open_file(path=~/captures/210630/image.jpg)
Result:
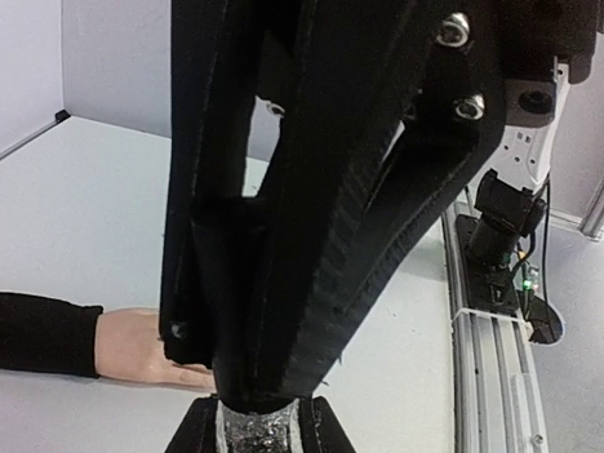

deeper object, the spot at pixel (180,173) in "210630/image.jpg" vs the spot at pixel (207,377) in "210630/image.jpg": the spot at pixel (207,377) in "210630/image.jpg"
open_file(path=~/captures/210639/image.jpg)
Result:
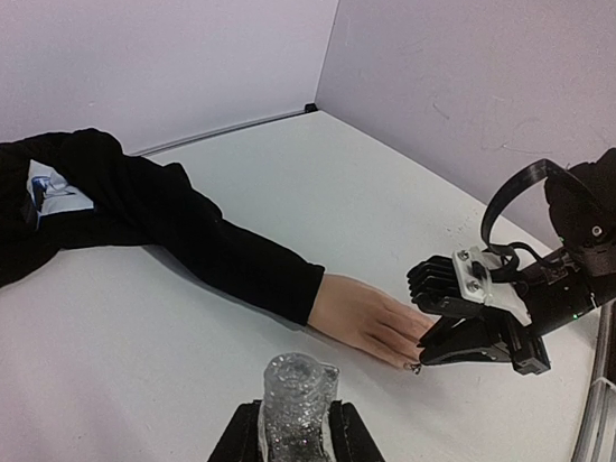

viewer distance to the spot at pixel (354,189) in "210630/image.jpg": 2.3 inches
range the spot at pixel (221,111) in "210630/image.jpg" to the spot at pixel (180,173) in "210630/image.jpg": 0.5 inches
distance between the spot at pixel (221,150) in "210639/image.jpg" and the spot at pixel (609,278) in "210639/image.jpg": 22.4 inches
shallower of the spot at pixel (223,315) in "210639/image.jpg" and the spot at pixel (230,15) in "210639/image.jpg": the spot at pixel (223,315) in "210639/image.jpg"
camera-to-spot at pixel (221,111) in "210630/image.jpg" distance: 2.6 inches
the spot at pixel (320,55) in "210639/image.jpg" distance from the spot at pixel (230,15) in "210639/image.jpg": 11.6 inches
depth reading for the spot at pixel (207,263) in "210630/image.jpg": 2.6 inches
